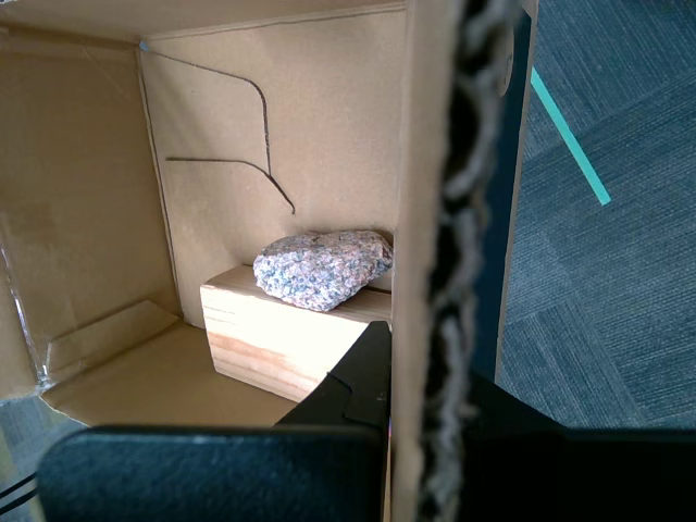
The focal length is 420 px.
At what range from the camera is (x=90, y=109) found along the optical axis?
0.795 feet

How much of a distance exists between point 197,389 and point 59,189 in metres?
0.138

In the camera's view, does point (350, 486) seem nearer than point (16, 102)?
Yes

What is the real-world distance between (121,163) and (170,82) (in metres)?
0.060

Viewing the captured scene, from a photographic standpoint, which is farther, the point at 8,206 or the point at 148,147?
the point at 148,147

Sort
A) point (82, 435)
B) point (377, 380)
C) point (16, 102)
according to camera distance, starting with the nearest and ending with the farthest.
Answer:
point (82, 435), point (377, 380), point (16, 102)

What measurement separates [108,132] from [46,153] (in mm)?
37

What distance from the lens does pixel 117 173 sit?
10.33 inches

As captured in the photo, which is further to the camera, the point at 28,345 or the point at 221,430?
the point at 28,345

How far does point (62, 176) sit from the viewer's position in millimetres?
236

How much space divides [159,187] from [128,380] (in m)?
0.128

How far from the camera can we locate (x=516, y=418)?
0.060 meters

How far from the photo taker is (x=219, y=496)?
0.120 feet

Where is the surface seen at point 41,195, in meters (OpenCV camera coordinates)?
(-0.175, -0.036, 0.230)

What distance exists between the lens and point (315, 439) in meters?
0.035

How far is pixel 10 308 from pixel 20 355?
0.028 metres

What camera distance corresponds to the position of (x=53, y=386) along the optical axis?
24.9 cm

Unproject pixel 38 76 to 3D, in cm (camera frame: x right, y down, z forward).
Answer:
(-16.9, -9.7, 21.9)

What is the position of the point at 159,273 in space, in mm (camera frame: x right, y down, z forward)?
(-141, 9, 297)

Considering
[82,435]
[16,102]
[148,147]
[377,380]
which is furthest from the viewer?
[148,147]

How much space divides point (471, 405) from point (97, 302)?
0.271 meters

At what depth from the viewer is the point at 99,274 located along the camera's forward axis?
0.861 feet

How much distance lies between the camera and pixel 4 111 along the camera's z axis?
21.0 centimetres
